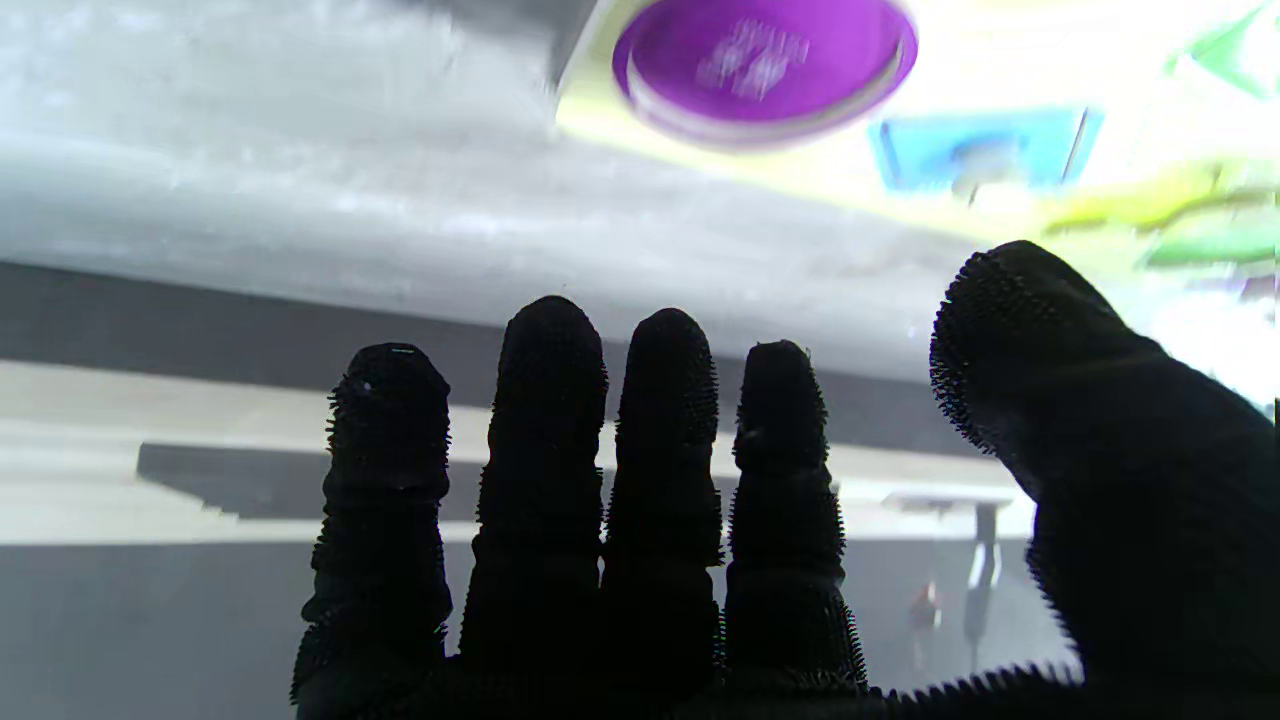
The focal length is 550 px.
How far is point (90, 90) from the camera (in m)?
0.119
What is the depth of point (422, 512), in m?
0.102
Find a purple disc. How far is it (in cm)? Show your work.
Position in the image: (748, 63)
Opposite edges: (615, 72), (908, 72)
Size in the image = 908 - 615 = 293 px
Physical size: about 5.0 cm
Distance = focal length * physical size / size in the image = 550 * 5.0 / 293 = 9.4 cm
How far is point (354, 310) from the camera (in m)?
0.372
